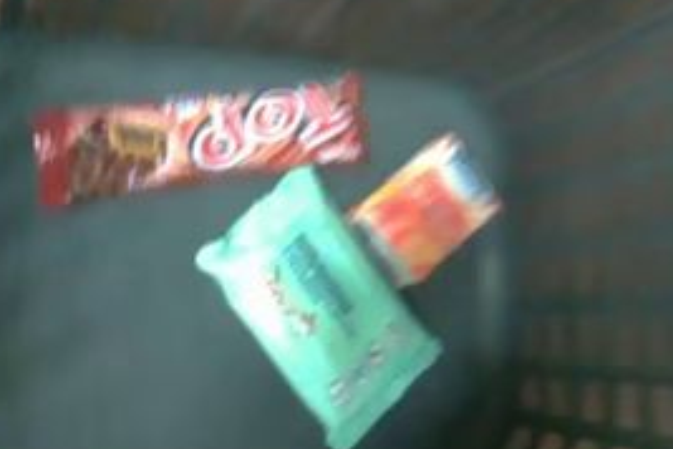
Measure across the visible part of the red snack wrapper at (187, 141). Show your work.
Real size ≈ 17.5 cm
Edge pixels: (38, 160), (363, 119)
Apparent size = √((363 − 38)² + (160 − 119)²) = 328 px
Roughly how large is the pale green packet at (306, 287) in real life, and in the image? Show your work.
Real size ≈ 12.9 cm
Edge pixels: (250, 210), (391, 404)
Apparent size = √((391 − 250)² + (404 − 210)²) = 240 px
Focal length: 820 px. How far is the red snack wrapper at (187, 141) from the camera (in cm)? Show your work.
Depth = focal length × real size ÷ apparent size = 820 × 17.5 ÷ 328 = 43.8 cm
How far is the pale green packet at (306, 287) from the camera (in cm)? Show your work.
Depth = focal length × real size ÷ apparent size = 820 × 12.9 ÷ 240 = 44.1 cm
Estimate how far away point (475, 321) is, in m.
0.476
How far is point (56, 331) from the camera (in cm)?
39.8
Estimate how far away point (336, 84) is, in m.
0.459
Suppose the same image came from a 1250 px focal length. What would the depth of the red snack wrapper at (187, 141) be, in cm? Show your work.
Depth = focal length × real size ÷ apparent size = 1250 × 17.5 ÷ 328 = 66.7 cm
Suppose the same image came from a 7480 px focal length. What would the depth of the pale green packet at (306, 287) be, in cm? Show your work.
Depth = focal length × real size ÷ apparent size = 7480 × 12.9 ÷ 240 = 402.1 cm
